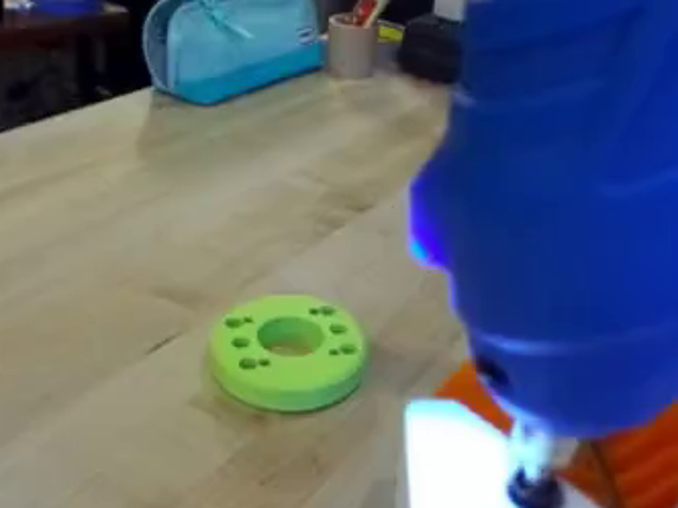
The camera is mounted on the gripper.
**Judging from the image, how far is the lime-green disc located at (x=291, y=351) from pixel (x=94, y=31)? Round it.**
roughly 114 cm

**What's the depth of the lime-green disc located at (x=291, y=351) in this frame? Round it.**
roughly 44 cm

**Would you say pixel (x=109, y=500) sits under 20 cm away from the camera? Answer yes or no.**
no

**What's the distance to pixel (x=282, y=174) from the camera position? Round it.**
roughly 66 cm

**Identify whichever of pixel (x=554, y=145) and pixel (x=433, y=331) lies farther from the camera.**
pixel (x=433, y=331)

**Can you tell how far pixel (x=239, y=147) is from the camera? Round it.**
roughly 70 cm

